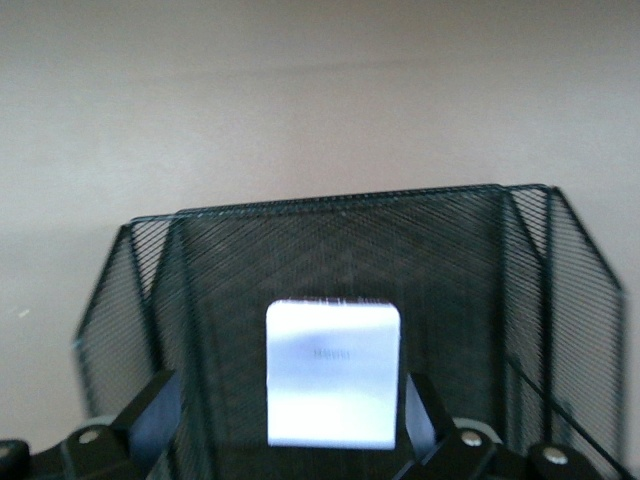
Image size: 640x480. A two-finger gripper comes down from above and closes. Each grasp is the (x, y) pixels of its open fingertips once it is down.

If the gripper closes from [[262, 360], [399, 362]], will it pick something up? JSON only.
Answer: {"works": true}

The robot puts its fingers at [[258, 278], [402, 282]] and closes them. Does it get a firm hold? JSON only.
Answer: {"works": false, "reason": "off_balance"}

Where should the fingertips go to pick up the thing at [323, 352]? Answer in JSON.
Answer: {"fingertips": [[260, 358], [400, 358]]}

